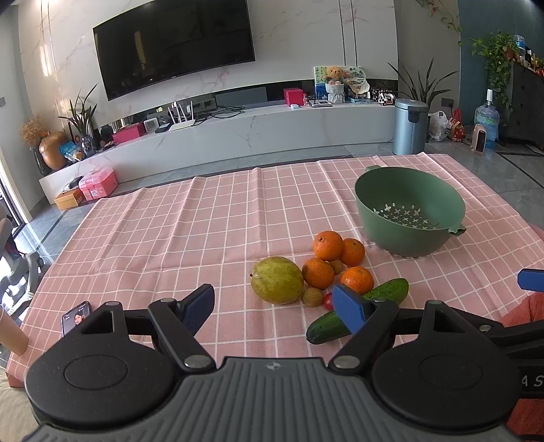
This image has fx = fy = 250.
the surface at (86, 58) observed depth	51.6 inches
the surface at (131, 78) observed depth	57.9 inches
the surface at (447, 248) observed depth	14.3 inches
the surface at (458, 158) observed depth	59.1 inches
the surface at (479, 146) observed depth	60.1 inches
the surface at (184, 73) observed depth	60.3 inches
